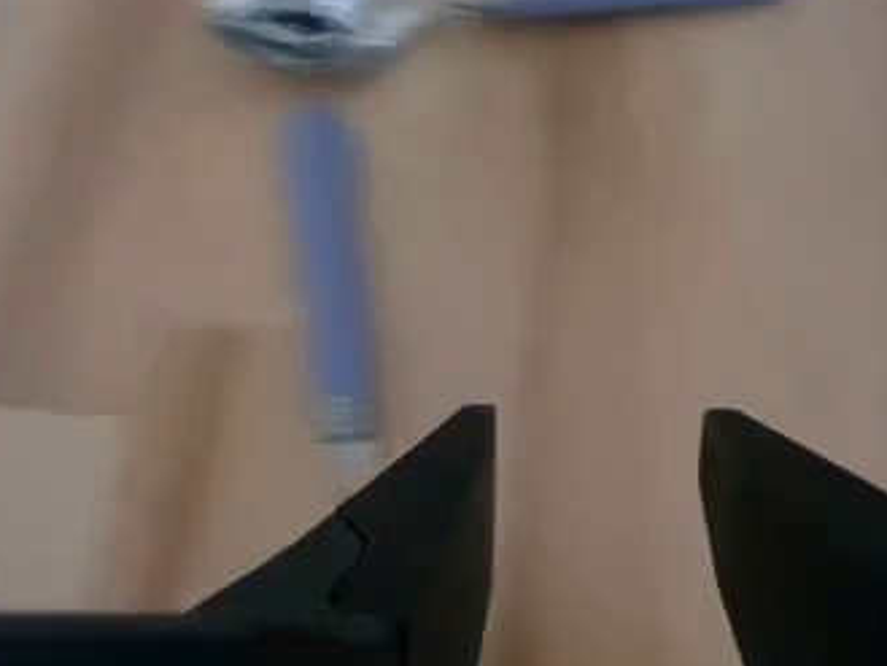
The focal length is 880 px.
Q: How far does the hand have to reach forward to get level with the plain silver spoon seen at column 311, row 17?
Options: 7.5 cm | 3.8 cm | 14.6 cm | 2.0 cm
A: 14.6 cm
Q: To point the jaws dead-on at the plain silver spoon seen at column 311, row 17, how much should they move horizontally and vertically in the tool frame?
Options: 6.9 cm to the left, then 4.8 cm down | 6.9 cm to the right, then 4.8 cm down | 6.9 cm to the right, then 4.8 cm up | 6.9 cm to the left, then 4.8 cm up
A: 6.9 cm to the left, then 4.8 cm up
